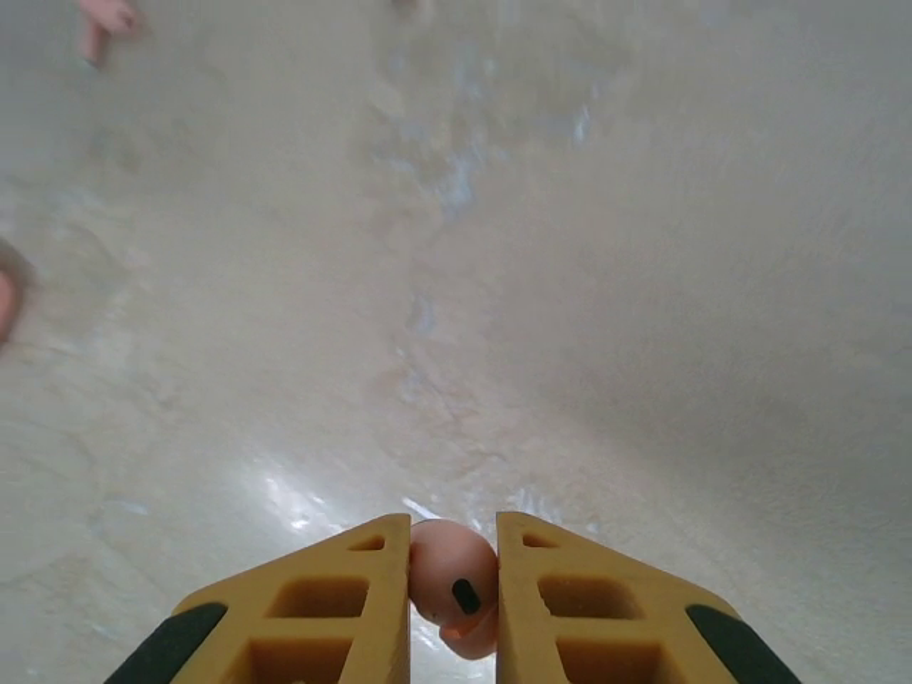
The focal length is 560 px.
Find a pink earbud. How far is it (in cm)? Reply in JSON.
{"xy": [451, 559], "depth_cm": 8.2}
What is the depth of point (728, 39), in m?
0.165
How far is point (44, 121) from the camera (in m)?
0.241
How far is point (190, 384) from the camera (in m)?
0.207
